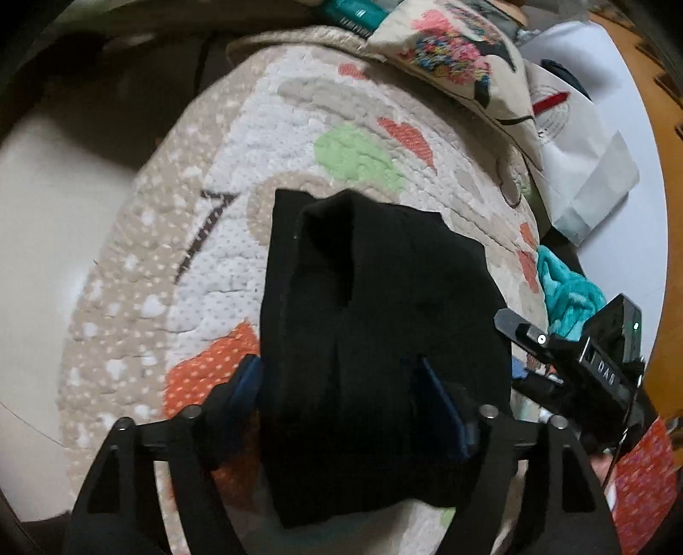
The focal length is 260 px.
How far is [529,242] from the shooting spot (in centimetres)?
43.0

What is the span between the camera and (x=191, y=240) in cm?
12.5

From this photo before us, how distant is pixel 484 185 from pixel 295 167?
35.8 centimetres

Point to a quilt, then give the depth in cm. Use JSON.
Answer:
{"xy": [265, 239], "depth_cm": 14.1}

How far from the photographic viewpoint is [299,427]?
0.093 metres

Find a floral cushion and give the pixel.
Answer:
(452, 54)

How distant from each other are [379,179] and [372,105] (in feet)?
0.428

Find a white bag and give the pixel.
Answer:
[584,171]

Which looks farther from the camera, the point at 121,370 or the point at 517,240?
the point at 517,240

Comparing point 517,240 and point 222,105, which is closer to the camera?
point 222,105

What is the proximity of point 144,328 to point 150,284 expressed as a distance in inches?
0.94

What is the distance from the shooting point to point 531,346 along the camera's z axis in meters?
0.141

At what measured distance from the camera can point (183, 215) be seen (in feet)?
0.421

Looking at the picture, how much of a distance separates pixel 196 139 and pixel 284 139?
0.227 feet

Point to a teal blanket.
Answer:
[567, 295]

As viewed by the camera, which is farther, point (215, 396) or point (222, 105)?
point (222, 105)

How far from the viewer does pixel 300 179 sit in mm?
165

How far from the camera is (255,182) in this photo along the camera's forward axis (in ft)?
0.491

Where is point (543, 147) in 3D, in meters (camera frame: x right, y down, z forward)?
(0.477, -0.328, 0.412)

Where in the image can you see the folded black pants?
[376, 341]

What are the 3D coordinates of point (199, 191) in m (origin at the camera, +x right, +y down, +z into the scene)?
(-0.086, -0.058, 0.135)

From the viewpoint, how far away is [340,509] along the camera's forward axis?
3.68 inches
